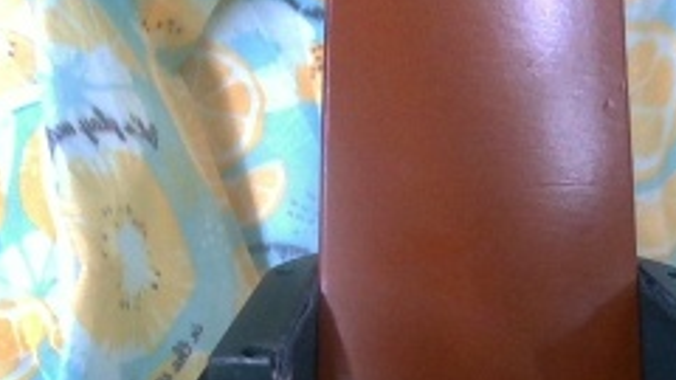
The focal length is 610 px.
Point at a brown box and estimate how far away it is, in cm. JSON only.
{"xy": [480, 150], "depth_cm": 8.7}
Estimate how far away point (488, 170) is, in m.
0.086
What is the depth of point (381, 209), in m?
0.085
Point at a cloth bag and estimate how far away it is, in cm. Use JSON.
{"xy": [97, 220], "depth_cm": 12.8}
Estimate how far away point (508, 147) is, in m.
0.087
